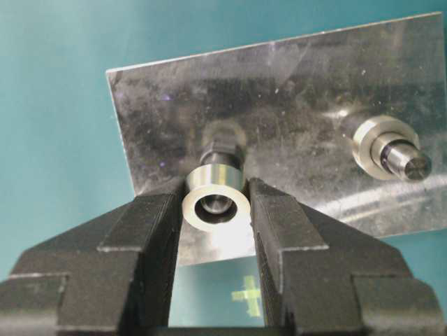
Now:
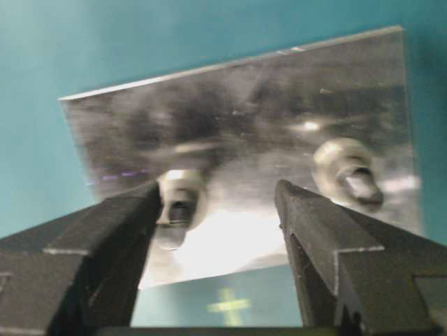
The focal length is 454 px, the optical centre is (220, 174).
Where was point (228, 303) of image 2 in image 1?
[252, 291]
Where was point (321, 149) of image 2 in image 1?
[361, 128]
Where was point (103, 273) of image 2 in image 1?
on the gripper
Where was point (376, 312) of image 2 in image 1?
on the gripper
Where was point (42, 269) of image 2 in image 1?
on the gripper
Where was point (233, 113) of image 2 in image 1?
[275, 91]
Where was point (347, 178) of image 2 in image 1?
[392, 150]
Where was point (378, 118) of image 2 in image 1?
[416, 102]
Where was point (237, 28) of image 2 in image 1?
[279, 13]
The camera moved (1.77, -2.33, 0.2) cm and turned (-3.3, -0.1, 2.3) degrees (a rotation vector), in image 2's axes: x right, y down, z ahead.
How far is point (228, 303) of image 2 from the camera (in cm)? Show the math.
In image 1: (252, 291)
Lens distortion: small
With the camera's turn undone = (252, 291) rotated by (3.3, 0.1, -2.3) degrees = (256, 262)
Disparity in y = 262 - 303 = -41 px
Pixels from centre = 262 - 174 = 88 px
Depth = (focal length * move down - pixels from centre * move ahead) / disparity = (454 * (-2.33) - 88 * 0.2) / (-41) = (-1057.82 - 17.6) / (-41) = -1075.42 / (-41) = 26.2 cm
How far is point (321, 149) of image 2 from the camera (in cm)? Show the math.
In image 1: (361, 128)
Lens distortion: small
With the camera's turn undone = (361, 128) rotated by (3.3, 0.1, -2.3) degrees = (360, 96)
Disparity in y = 96 - 149 = -53 px
Pixels from centre = 96 - 174 = -78 px
Depth = (focal length * move down - pixels from centre * move ahead) / disparity = (454 * (-2.33) - (-78) * 0.2) / (-53) = (-1057.82 - (-15.6)) / (-53) = -1042.22 / (-53) = 19.7 cm
